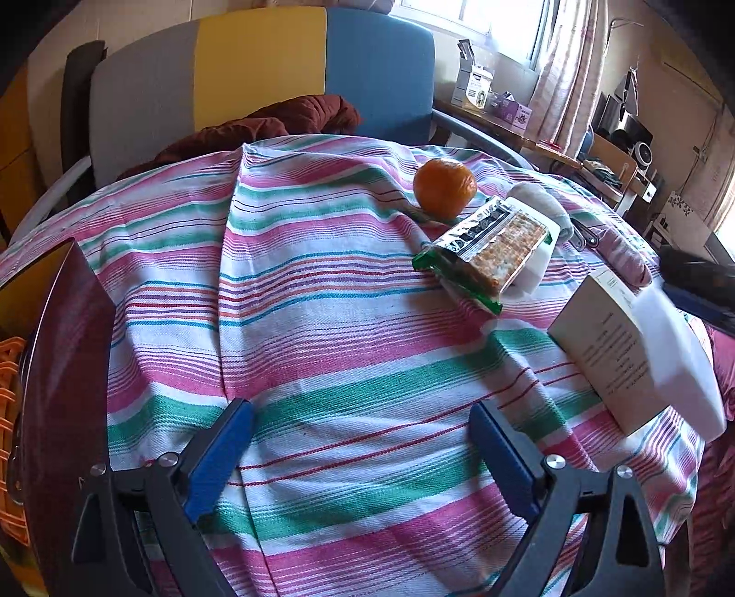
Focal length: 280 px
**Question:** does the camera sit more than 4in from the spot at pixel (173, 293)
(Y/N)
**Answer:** Y

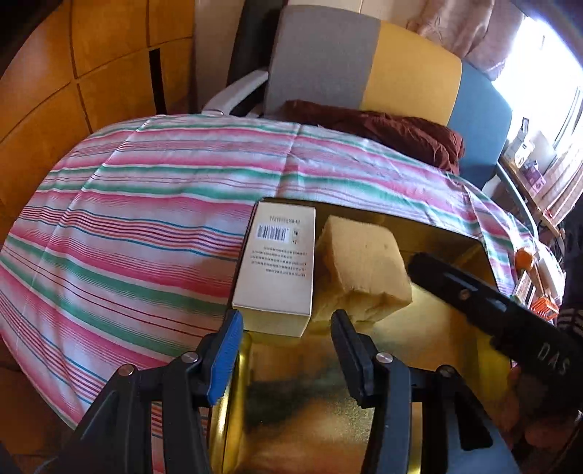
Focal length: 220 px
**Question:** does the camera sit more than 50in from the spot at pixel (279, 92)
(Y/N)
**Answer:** N

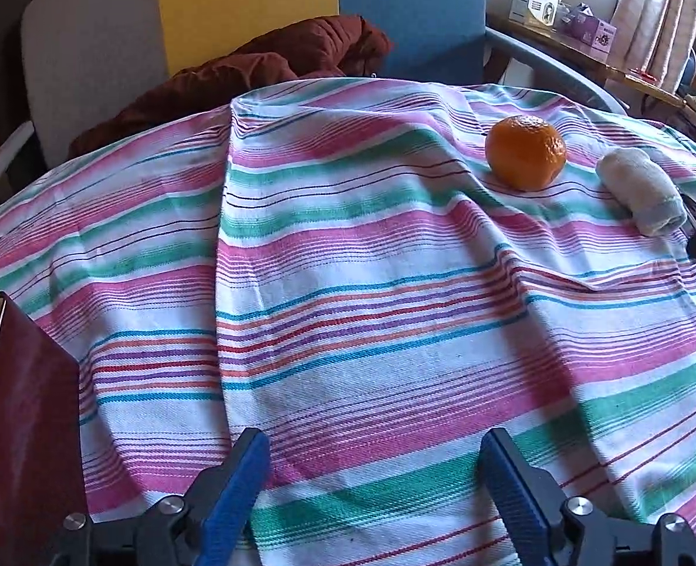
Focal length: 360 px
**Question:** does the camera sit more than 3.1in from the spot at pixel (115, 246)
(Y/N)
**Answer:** Y

